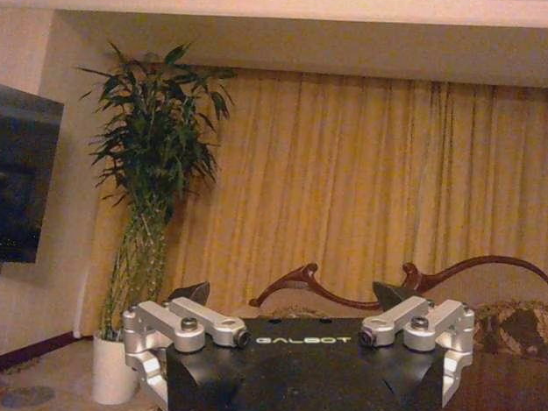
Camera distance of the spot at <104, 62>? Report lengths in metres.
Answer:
2.72
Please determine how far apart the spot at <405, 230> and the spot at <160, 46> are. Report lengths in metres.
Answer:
2.25
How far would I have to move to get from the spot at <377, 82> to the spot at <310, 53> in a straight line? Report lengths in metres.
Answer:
0.63
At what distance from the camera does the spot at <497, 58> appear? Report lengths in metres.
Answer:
2.13
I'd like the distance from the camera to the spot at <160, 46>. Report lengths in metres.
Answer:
2.54
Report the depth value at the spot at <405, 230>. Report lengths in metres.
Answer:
2.50
